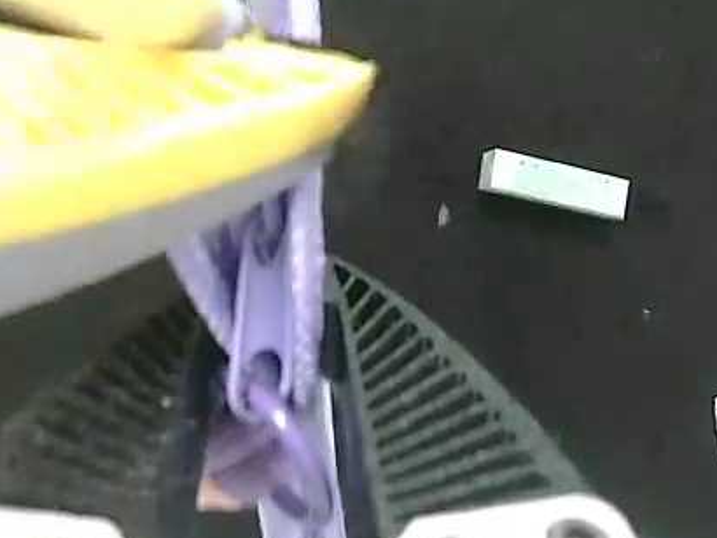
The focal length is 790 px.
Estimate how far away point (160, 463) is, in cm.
9.0
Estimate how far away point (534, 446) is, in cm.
9.0
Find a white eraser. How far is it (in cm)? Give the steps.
Position in the image: (511, 173)
Endpoints: (481, 167), (626, 200)
Apparent span = √((626 − 481)² + (200 − 167)²) = 149 px
Real span ≈ 6.3 cm
Distance = focal length × real span ÷ apparent span = 790 × 6.3 ÷ 149 = 33.4 cm
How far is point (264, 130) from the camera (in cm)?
8.5
